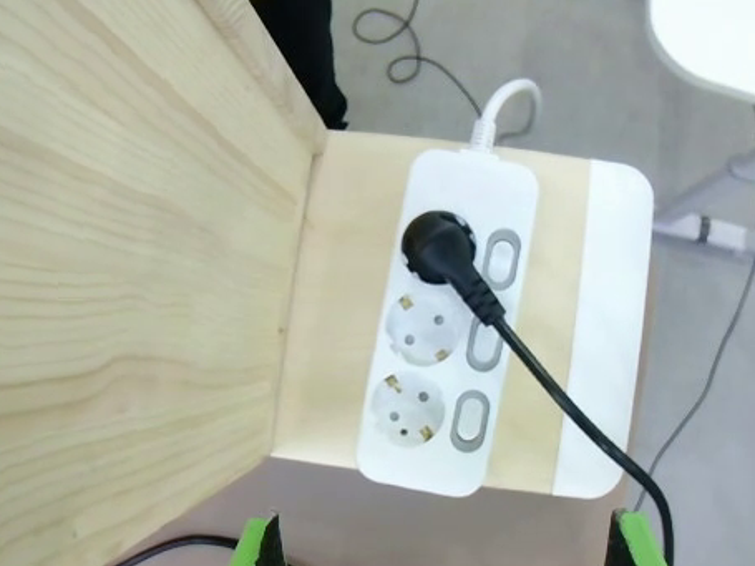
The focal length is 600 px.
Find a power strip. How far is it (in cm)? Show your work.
Position in the image: (438, 364)
Edge pixels: (415, 489), (480, 152)
Size in the image = √((480 − 415)² + (489 − 152)²) = 343 px
True size ≈ 17.9 cm
Depth = focal length × true size / size in the image = 600 × 17.9 / 343 = 31.3 cm
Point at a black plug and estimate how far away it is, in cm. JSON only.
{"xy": [438, 248], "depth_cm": 25.9}
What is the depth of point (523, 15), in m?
1.231
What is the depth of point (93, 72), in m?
0.122
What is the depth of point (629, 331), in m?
0.339
